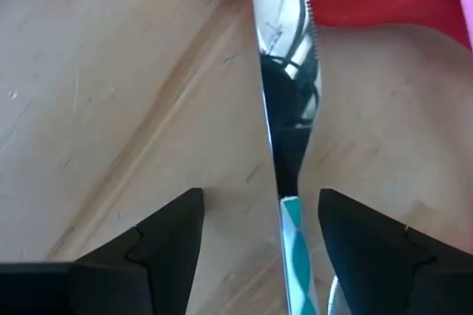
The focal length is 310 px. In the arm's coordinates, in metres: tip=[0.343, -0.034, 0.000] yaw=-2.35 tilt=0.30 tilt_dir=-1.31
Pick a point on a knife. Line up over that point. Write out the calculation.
Knife: at (285, 116)
Spot straight below the gripper: (261, 200)
Offset right in the image ≈ 0.002 m
Offset up in the image ≈ 0.029 m
Image right, in the arm's axes = (cos(yaw), sin(yaw)) = (cos(-2.35), sin(-2.35)) = (-0.703, -0.711)
Image up, in the arm's axes = (-sin(yaw), cos(yaw)) = (0.711, -0.703)
Move = offset right × image right + offset up × image up = 0.002 × (-0.703, -0.711) + 0.029 × (0.711, -0.703) = (0.019, -0.022) m
Target = tip + move = (0.343, -0.034) + (0.019, -0.022) = (0.362, -0.056) m
Length of the move = √(0.019² + (-0.022)²) = 0.029 m
Lined up to begin with (within 0.02 m)? 0.029 ≥ 0.02, so no
